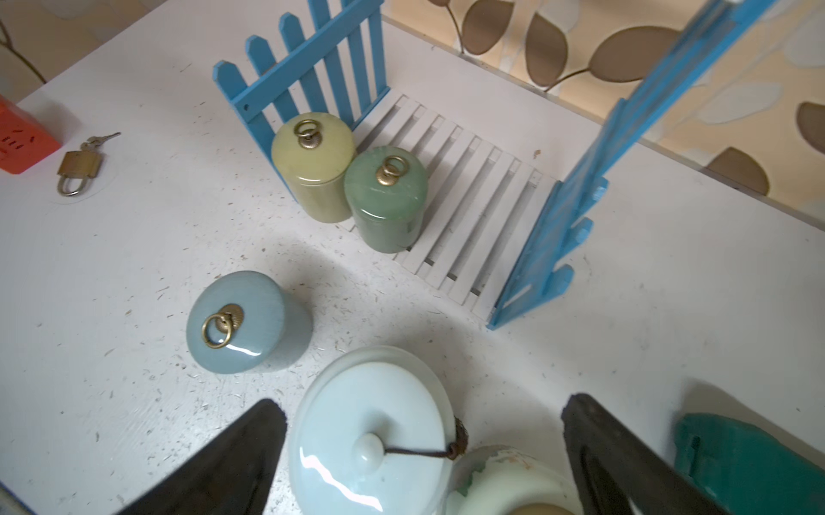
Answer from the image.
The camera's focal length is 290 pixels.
How far ahead along the tool axis is the pale-blue jar at pixel (370, 445) from the TCP? I need it in mm.
=> 53 millimeters
How big is the sideways gap from the hand to the pale-blue jar at pixel (370, 445), and which way? I need it in mm.
=> left: 33 millimeters
Which vertical way does the arm shift, in its camera's picture, to aim straight at the pale-blue jar at pixel (370, 445)?
=> down
